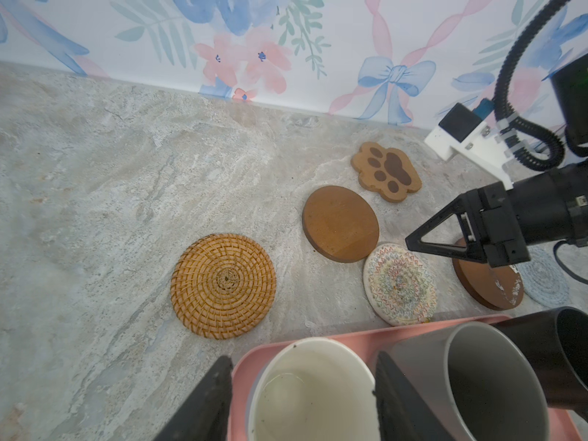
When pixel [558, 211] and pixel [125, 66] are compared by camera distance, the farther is pixel [125, 66].
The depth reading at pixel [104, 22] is 34.3 centimeters.
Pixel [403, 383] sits 7.5 centimeters from the camera.
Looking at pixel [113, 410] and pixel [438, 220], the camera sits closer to pixel [113, 410].
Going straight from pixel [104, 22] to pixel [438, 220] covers 48.4 centimeters.
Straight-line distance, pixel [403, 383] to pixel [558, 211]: 22.7 centimeters.
